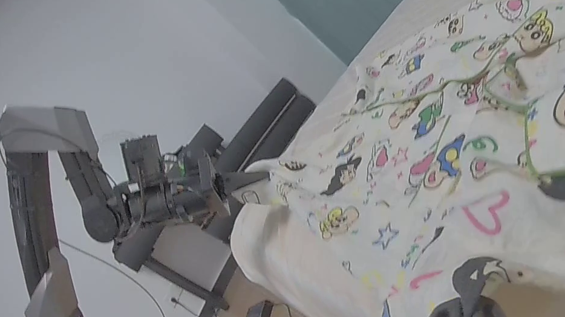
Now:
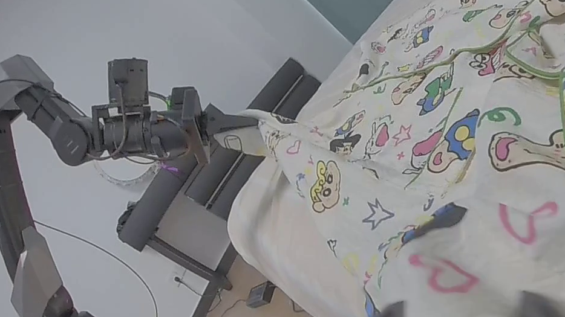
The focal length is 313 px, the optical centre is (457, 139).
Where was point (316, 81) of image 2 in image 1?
[310, 102]
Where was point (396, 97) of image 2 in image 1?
[393, 122]
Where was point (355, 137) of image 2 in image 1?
[357, 160]
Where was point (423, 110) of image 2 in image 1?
[418, 134]
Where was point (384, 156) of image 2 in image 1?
[385, 175]
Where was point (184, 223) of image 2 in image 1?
[180, 244]
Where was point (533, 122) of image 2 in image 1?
[506, 147]
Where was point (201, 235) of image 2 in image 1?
[197, 256]
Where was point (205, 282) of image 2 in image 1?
[201, 303]
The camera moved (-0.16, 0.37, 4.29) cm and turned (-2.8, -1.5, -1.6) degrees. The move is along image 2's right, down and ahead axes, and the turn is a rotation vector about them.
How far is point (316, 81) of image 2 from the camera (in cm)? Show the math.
Same point in image 1: (310, 102)
Lens distortion: too large to triangulate
Depth by eye ≈ 221.9 cm
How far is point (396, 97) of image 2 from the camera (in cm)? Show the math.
Same point in image 1: (393, 122)
Lens distortion: small
Corrected for the turn = (393, 122) rotated by (2.8, 1.5, 1.6) degrees = (402, 105)
Parallax in y = 105 − 97 = 8 px, too small to triangulate
Depth by eye ≈ 33.0 cm
